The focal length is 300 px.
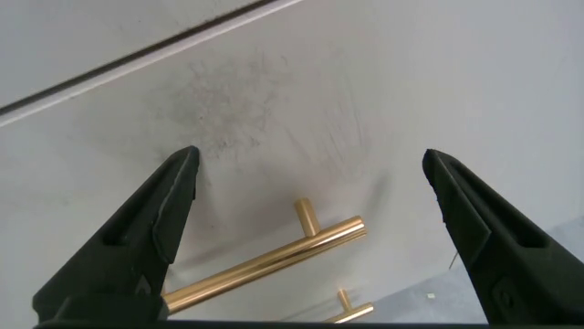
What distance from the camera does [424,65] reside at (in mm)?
127

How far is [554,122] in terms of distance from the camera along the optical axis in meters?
0.191

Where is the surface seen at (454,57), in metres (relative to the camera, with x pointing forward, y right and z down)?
(0.128, 0.070, -0.046)

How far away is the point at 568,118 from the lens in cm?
19.2

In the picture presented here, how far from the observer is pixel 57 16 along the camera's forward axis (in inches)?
3.10

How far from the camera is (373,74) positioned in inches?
4.83

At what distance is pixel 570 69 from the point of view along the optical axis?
158 millimetres

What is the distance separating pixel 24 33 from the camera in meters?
0.080

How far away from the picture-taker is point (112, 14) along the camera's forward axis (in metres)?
0.083

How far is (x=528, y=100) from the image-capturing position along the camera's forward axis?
0.546 ft

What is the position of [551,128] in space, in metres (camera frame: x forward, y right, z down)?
(0.196, 0.171, -0.023)
